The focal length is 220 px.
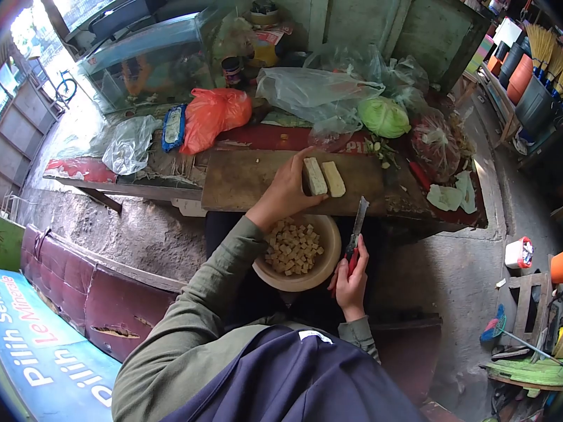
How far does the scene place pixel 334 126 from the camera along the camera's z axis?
0.504 m

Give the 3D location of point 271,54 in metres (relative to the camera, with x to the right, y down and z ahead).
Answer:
(-0.035, -0.535, 0.593)

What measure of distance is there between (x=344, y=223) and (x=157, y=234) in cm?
111.4

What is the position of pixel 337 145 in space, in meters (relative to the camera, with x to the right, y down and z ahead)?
(0.145, -0.171, 0.528)

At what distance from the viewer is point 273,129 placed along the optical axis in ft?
1.832

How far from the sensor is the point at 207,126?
0.489 m

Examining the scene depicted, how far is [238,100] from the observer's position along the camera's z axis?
46.3 centimetres

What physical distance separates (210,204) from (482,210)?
838 millimetres

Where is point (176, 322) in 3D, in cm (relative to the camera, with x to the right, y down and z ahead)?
(-15.7, 16.4, 26.1)

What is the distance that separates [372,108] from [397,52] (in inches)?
17.13

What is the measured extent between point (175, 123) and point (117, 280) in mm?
647

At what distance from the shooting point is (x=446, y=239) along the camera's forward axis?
1112 mm

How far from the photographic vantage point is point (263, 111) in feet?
1.878

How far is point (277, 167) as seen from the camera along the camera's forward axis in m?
0.486

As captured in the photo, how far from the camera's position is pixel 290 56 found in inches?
26.73

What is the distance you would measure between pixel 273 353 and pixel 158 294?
670 mm

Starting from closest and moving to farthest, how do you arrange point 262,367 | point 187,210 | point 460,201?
point 262,367
point 460,201
point 187,210

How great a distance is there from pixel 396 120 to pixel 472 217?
1.300 ft

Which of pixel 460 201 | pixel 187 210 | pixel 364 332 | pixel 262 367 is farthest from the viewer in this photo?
pixel 187 210

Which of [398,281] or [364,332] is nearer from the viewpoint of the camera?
[364,332]

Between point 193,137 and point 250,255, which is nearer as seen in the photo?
point 250,255

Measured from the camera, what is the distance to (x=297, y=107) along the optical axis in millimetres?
532

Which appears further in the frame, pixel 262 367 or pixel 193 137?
pixel 193 137
